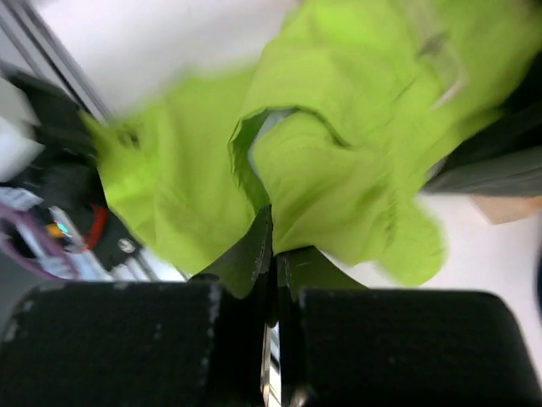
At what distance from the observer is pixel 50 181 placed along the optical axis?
23.9cm

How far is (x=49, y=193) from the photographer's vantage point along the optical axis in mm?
242

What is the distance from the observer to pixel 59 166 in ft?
0.791

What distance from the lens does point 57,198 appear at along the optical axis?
9.77 inches

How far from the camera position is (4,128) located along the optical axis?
20.0 cm
